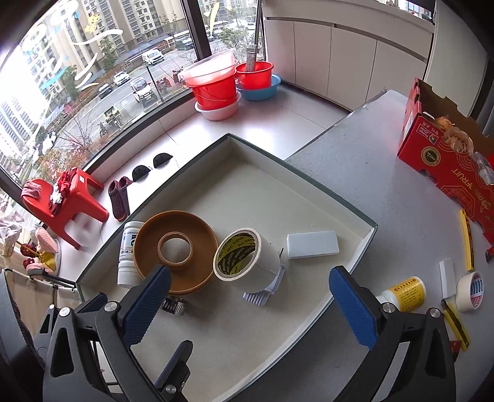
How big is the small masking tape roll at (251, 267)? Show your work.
Actual size ~ 4.2 cm
Edge pixels: (229, 282), (265, 239)
Apparent size = sqrt((265 - 229)**2 + (282 - 239)**2) = 56 px
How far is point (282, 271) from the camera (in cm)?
15.7
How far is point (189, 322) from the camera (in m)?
0.157
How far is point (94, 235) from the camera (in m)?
0.902
